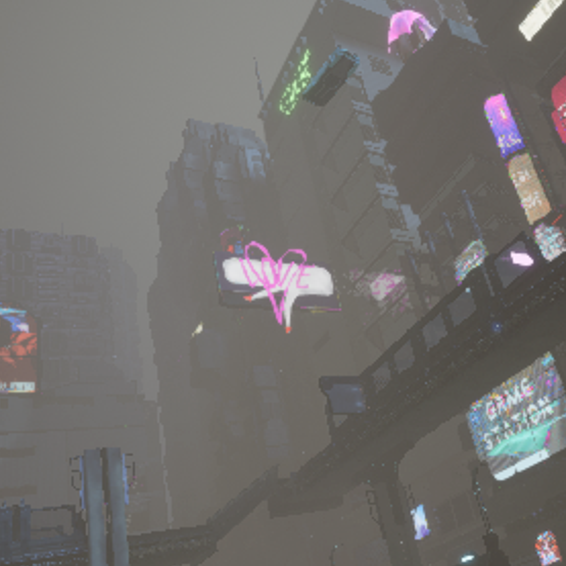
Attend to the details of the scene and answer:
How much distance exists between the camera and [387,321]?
2654 inches

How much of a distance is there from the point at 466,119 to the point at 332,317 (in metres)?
32.6

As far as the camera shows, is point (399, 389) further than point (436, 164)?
No

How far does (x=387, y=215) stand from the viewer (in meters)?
69.2

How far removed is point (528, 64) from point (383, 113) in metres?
17.1

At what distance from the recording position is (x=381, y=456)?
45.0m

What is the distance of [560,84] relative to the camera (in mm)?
39074

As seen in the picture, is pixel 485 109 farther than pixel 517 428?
Yes

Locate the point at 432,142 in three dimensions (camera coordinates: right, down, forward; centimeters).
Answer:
(1275, -1176, 5405)

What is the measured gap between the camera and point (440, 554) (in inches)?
2189

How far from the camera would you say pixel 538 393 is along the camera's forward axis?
40.4m

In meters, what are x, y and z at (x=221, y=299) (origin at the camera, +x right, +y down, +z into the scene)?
(-5.50, 1.84, 70.50)

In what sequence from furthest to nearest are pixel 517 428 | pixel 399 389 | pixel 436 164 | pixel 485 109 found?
pixel 436 164 → pixel 485 109 → pixel 517 428 → pixel 399 389

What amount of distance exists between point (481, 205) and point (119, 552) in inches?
1330

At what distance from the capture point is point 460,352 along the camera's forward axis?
1312 inches

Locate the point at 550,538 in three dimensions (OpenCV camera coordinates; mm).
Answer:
(17269, 16546, 38674)

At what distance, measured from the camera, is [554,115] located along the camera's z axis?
39449 millimetres

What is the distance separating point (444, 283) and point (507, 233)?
618 centimetres

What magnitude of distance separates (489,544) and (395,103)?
4051 centimetres

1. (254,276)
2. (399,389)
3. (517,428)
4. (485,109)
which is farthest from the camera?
(254,276)

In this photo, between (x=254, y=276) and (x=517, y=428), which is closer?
(x=517, y=428)

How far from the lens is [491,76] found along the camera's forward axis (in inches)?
2075

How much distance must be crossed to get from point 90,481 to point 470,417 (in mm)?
25773
